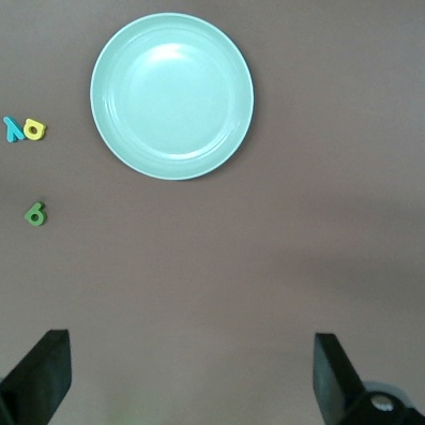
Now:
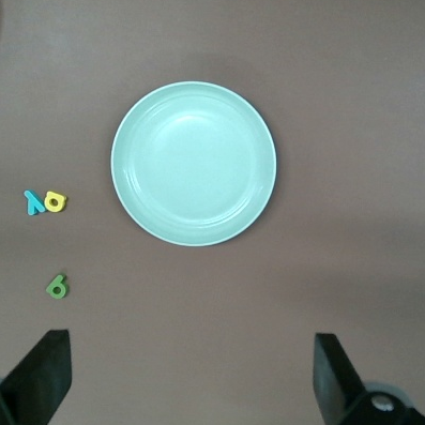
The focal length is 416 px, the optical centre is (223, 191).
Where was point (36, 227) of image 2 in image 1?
[16, 154]
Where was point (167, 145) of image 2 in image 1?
[147, 78]
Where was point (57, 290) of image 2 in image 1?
[35, 217]
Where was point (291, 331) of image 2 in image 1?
[259, 267]
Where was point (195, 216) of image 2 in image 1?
[172, 151]
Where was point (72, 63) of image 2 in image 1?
out of view
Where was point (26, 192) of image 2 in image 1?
[5, 118]
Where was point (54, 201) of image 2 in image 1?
[33, 129]
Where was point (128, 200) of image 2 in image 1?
[107, 131]
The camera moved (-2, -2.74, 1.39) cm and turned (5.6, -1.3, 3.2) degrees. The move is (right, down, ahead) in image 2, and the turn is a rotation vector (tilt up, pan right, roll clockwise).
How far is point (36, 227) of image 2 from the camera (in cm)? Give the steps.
Same point in image 1: (16, 154)
Lens distortion: small
With the camera's turn undone = (16, 154) rotated by (-5.6, 1.3, -3.2) degrees = (28, 206)
Shift in y = 206 − 227 = -21 px
Pixels from centre = 206 − 191 = 15 px
Depth = (focal length × move down − pixels from centre × move ahead) / shift = (416 × (-2.74) − 15 × 1.39) / (-21) = (-1139.84 − 20.85) / (-21) = -1160.69 / (-21) = 55.3 cm
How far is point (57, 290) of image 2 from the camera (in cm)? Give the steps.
Same point in image 1: (35, 217)
Lens distortion: small
With the camera's turn undone = (35, 217) rotated by (-5.6, 1.3, -3.2) degrees = (47, 268)
Shift in y = 268 − 290 = -22 px
Pixels from centre = 268 − 191 = 77 px
Depth = (focal length × move down − pixels from centre × move ahead) / shift = (416 × (-2.74) − 77 × 1.39) / (-22) = (-1139.84 − 107.03) / (-22) = -1246.87 / (-22) = 56.7 cm
